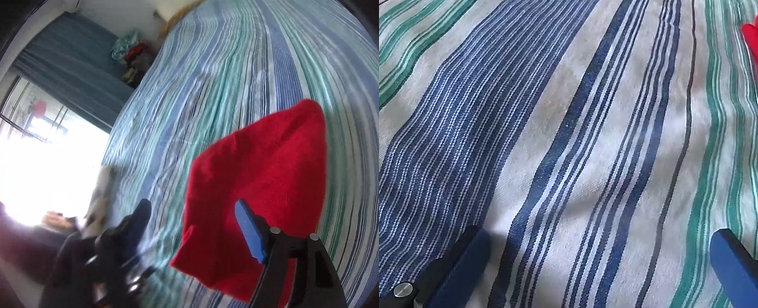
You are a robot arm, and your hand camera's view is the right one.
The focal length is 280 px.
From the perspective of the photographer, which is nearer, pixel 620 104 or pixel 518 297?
pixel 518 297

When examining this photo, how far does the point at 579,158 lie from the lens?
12.2cm

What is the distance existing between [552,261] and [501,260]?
0.064ft

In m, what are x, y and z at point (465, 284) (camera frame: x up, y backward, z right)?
(-0.043, -0.083, -0.035)

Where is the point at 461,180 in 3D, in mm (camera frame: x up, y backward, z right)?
(-11, -108, -43)

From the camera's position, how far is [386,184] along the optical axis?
0.099m

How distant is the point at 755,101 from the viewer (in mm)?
170

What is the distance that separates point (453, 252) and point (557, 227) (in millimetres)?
41

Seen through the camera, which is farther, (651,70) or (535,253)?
(651,70)

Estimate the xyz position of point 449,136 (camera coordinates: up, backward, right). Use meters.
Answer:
(0.007, -0.114, -0.051)

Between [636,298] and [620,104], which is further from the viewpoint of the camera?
[620,104]

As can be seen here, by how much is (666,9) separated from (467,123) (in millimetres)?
176

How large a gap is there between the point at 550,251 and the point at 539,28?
0.390ft

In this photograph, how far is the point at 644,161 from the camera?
0.127 meters

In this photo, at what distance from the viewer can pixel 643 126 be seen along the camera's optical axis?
0.442ft

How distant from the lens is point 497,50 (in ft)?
0.448

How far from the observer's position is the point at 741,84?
17.6 centimetres

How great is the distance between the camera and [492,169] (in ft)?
0.369

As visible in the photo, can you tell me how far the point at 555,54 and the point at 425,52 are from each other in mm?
71

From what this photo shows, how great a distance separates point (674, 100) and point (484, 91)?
10.1 cm

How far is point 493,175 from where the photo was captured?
4.39 inches
